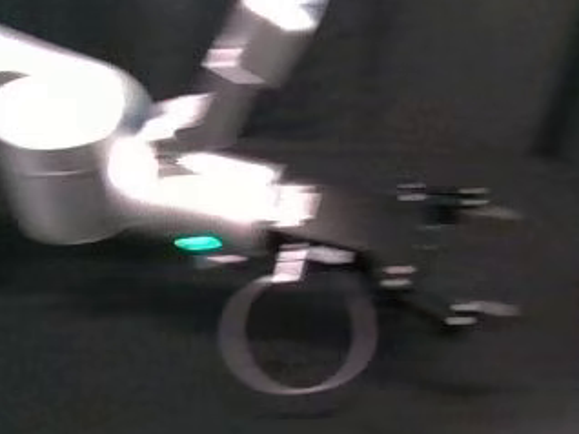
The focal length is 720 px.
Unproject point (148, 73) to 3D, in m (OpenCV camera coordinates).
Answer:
(-0.159, -0.162, 0.886)

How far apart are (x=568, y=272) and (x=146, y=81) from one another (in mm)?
532

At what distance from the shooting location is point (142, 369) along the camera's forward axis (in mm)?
475

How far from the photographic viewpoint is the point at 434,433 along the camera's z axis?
0.434m

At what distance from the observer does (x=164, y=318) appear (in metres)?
0.525

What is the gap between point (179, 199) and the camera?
0.412m

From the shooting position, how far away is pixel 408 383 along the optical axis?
0.475 metres

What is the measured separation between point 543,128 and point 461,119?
0.389 ft

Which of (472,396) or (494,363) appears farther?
(494,363)

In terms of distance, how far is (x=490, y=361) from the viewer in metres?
0.501

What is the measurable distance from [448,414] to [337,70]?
551mm

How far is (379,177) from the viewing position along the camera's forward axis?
82.5 cm

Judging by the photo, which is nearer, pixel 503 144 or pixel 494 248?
pixel 494 248

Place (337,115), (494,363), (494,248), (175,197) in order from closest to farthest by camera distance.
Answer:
(175,197)
(494,363)
(494,248)
(337,115)

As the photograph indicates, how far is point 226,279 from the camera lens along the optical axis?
1.885ft

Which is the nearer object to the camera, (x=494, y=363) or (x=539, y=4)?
(x=494, y=363)

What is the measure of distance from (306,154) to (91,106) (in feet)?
1.596

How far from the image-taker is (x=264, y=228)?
412 mm

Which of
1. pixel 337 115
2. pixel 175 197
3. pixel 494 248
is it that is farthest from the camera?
pixel 337 115

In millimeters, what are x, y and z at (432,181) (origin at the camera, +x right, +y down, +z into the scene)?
(163, -40, 813)

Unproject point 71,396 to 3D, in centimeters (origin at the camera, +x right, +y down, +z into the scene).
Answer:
(-13.1, 11.0, 44.9)

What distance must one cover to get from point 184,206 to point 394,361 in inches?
7.36

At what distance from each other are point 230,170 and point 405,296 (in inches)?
4.77
